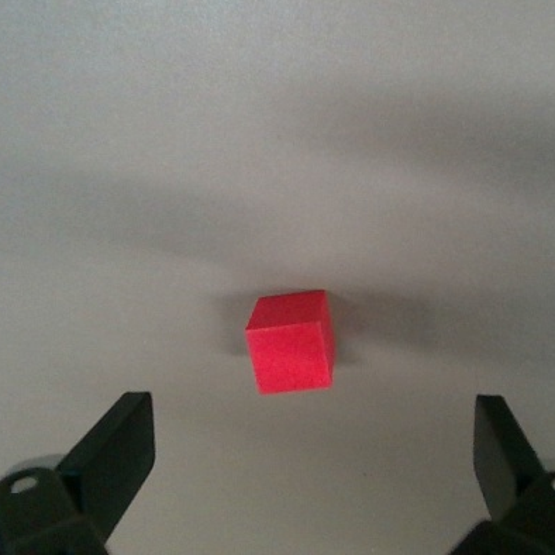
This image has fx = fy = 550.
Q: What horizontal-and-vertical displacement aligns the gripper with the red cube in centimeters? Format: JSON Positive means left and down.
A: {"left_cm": 1.5, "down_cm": -1.0}
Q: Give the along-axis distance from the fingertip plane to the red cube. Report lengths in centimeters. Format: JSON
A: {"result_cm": 7.2}
